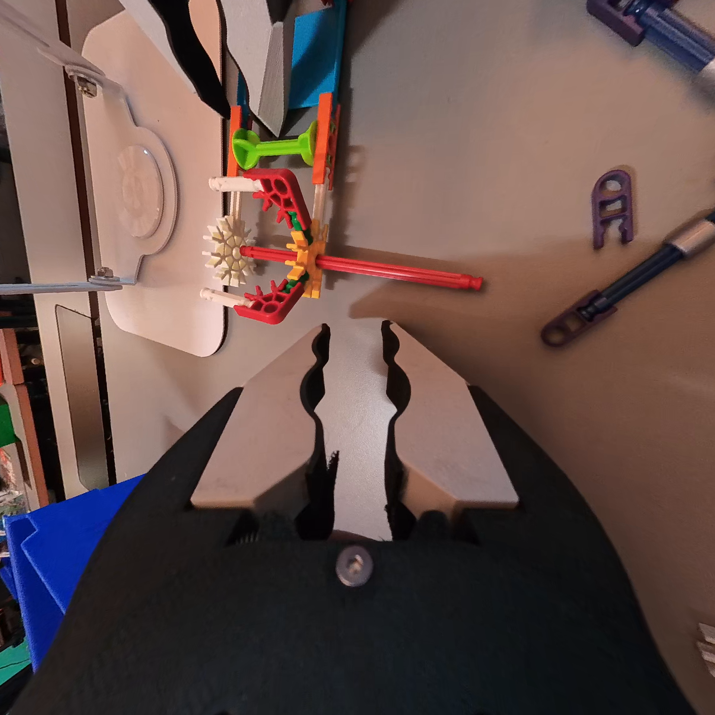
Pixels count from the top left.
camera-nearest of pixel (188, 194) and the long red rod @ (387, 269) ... long red rod @ (387, 269)
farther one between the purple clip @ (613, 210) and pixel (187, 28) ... pixel (187, 28)
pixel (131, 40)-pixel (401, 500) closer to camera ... pixel (401, 500)
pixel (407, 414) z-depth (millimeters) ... 83
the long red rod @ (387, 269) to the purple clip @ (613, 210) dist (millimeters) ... 83
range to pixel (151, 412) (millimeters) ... 290
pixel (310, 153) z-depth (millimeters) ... 142
